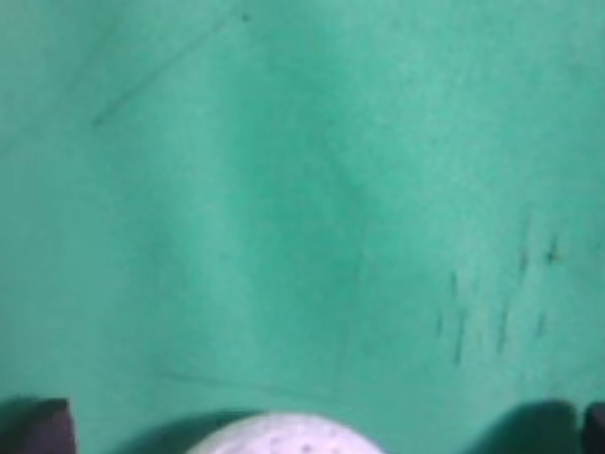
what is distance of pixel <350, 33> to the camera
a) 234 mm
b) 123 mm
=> b
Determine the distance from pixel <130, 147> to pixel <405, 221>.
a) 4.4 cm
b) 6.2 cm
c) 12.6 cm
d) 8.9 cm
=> a
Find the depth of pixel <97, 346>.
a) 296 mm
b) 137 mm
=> b
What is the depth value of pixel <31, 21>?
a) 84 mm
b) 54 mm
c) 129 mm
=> c
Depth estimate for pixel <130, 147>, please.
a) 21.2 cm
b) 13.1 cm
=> b
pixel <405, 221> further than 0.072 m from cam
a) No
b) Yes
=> b
